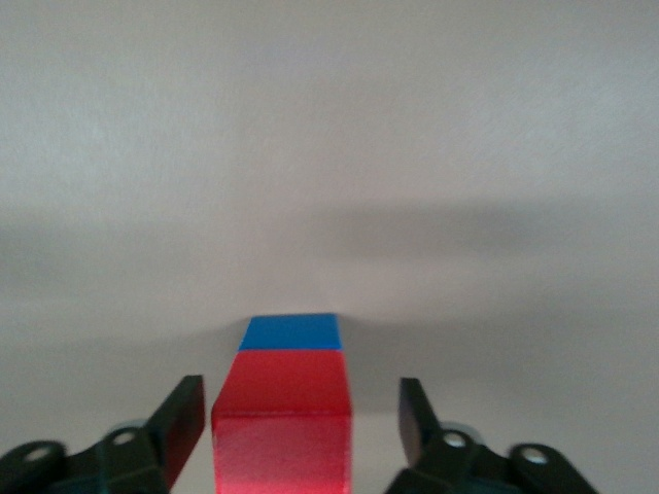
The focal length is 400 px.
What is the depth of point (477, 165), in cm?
22.2
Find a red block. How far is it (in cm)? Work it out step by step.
Pixel: (282, 411)
Opposite edges: (212, 421), (350, 421)
Size in pixels = 350 - 212 = 138 px
Actual size: about 4.8 cm
Depth = focal length * actual size / size in pixels = 400 * 4.8 / 138 = 13.9 cm
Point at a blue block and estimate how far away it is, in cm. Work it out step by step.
Pixel: (293, 331)
Opposite edges: (246, 332), (338, 331)
Size in pixels = sqrt((338 - 246)^2 + (332 - 331)^2) = 92 px
Actual size: about 4.8 cm
Depth = focal length * actual size / size in pixels = 400 * 4.8 / 92 = 20.9 cm
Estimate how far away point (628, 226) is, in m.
0.232
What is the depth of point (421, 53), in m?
0.210
